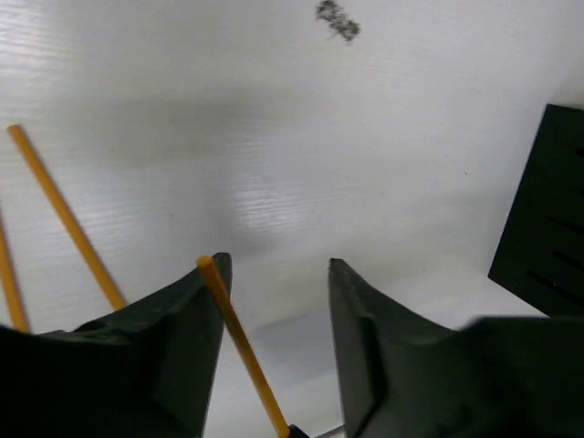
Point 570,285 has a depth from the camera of 31.7 cm.
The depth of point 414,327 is 7.5 cm.
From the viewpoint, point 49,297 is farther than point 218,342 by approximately 5.8 cm.
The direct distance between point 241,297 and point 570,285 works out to 29.3 cm.
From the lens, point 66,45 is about 14.5 cm away.
